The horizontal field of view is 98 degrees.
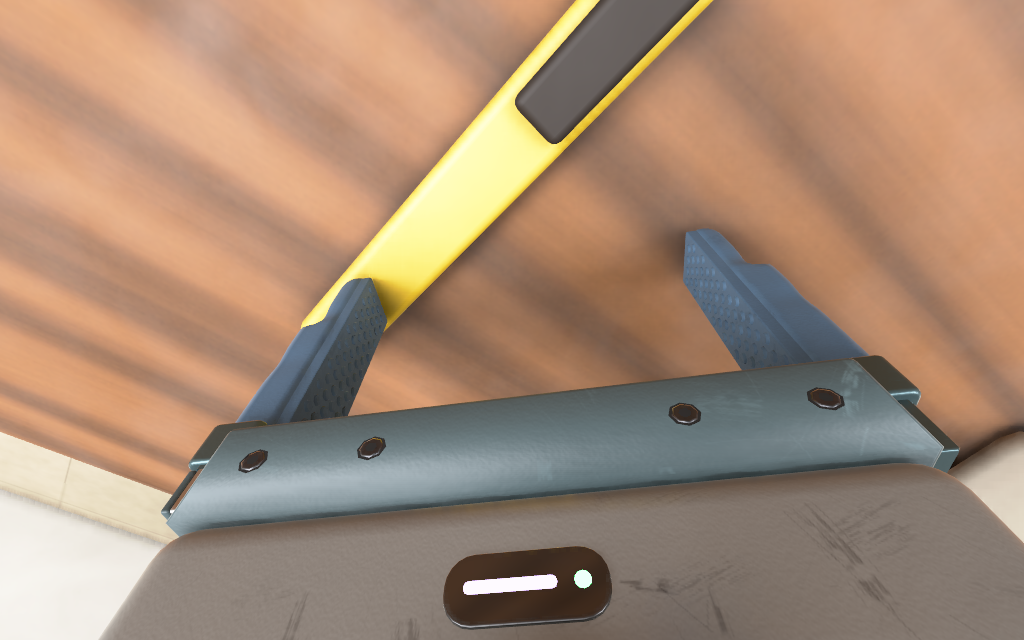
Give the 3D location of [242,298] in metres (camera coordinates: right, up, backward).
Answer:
(-0.108, 0.009, -0.180)

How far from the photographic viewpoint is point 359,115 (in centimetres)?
14.1

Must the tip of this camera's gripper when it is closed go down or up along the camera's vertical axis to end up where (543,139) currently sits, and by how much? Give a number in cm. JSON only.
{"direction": "up", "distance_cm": 3.9}

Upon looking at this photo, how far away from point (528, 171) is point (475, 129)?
0.80 inches

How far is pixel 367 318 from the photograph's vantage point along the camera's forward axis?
15.4 cm

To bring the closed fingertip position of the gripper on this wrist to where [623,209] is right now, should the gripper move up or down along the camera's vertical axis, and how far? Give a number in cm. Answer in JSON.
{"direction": "up", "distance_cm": 2.3}

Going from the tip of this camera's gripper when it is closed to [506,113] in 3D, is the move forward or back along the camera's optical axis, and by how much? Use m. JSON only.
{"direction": "back", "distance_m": 0.032}

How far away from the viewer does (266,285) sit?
0.176 m

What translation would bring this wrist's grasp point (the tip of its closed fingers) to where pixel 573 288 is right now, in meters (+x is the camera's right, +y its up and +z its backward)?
(0.018, -0.003, -0.010)

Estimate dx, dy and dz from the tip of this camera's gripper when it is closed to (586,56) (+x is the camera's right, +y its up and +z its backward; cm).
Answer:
(1.4, 5.4, 4.5)

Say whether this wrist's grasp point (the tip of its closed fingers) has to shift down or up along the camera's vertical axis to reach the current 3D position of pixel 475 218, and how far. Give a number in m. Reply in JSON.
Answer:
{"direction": "up", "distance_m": 0.019}

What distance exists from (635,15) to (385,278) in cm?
11.0

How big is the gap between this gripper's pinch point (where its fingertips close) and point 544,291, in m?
0.014

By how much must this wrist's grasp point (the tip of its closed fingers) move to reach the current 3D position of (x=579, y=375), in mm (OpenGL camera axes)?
(24, -39, -34)

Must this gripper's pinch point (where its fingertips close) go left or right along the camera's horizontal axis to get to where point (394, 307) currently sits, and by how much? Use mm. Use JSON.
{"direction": "left", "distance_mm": 50}

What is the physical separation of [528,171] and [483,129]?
0.018 m

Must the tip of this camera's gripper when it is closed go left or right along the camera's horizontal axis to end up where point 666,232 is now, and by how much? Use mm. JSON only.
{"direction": "right", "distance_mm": 49}

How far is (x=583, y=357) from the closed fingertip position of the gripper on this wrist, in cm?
4.9

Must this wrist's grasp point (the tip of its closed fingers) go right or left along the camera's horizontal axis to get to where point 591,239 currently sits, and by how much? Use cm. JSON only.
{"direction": "right", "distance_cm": 2.3}

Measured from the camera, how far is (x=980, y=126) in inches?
5.44
